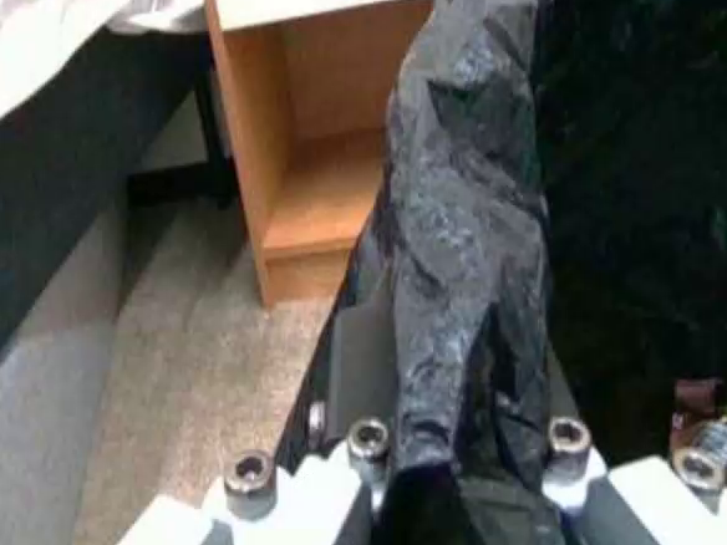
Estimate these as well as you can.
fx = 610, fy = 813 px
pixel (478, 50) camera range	12 centimeters
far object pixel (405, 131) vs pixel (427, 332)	pixel (405, 131)
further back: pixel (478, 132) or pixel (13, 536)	pixel (13, 536)
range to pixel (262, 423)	65 centimeters
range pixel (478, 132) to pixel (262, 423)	56 centimeters
